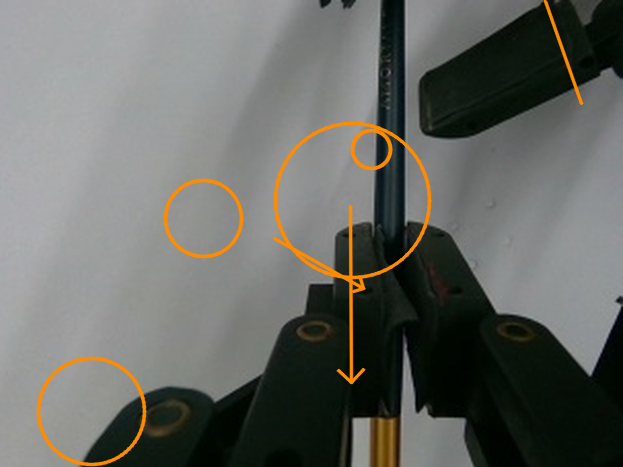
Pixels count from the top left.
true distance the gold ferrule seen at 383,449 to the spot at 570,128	127 millimetres.
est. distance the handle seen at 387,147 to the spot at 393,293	29 millimetres.
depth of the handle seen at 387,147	90 millimetres.
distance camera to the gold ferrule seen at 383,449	87 millimetres.
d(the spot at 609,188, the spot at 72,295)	196 millimetres.
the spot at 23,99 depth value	167 millimetres.
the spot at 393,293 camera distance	85 millimetres.
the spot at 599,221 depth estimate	150 millimetres.
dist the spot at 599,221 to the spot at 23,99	209 millimetres.
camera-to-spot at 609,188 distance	150 millimetres.
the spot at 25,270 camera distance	169 millimetres.
